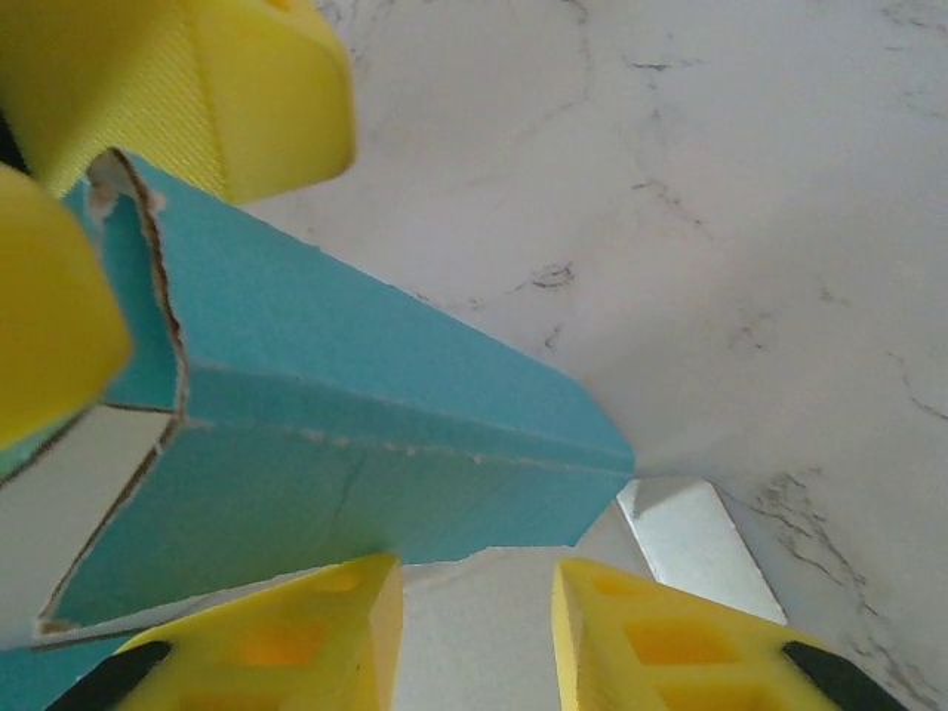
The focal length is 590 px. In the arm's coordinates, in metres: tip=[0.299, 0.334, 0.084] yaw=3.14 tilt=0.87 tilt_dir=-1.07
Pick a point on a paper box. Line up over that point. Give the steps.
Paper box: pixel (301, 418)
Going straight down, the gripper lands at: (611, 570)
Error right in the image ≈ 0.008 m (as if seen from straight overhead; perspective puts the point's pixel left of the landing spot)
Error up in the image ≈ 0.017 m
Image right, in the arm's axes = (cos(yaw), sin(yaw)) = (cos(3.14), sin(3.14)) = (-1.000, 0.002)
Image up, in the arm's axes = (-sin(yaw), cos(yaw)) = (-0.002, -1.000)
Move = error right × image right + error up × image up = 0.008 × (-1.000, 0.002) + 0.017 × (-0.002, -1.000) = (-0.008, -0.017) m
New position = tip + move = (0.299, 0.334) + (-0.008, -0.017) = (0.291, 0.317) m
Length of the move = √((-0.008)² + (-0.017)²) = 0.019 m
Already lined up (within 0.02 m)? 0.019 < 0.02, so yes
